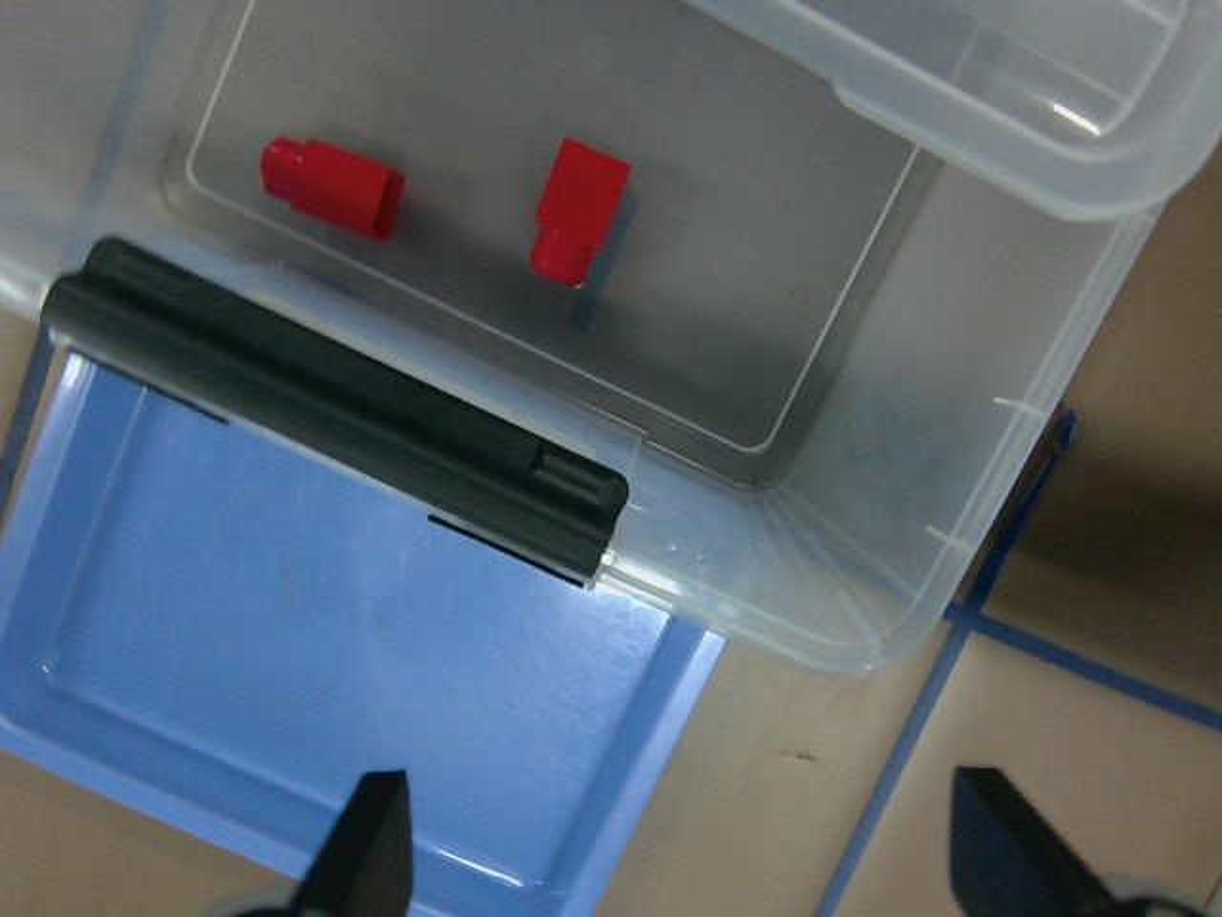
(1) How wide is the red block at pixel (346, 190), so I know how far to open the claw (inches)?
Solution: 1.3
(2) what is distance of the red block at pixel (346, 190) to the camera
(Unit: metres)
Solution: 0.381
